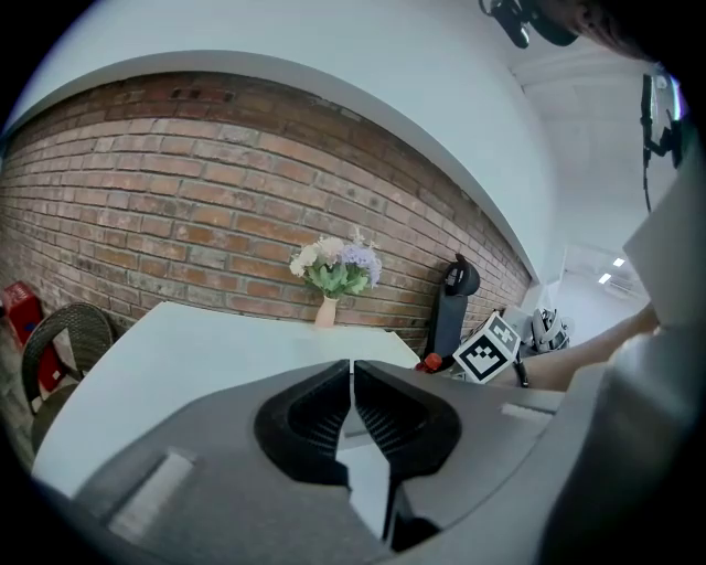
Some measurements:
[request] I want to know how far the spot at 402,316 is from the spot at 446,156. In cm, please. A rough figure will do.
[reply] ~65 cm.
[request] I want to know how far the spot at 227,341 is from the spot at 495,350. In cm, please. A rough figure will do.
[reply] ~53 cm.
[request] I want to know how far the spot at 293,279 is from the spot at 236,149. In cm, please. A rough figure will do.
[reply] ~41 cm.
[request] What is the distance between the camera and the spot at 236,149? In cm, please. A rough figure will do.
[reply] ~32 cm.
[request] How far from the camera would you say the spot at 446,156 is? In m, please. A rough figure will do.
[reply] ~0.43 m.
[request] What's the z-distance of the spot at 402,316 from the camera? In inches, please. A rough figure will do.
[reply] ~28 in.
